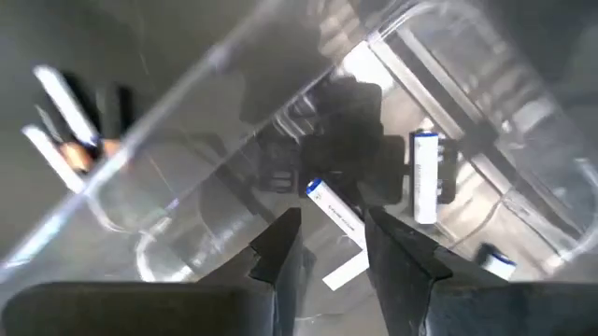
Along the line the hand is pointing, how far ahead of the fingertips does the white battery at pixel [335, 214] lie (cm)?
3.8
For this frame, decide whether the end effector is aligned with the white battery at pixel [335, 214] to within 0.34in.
No.
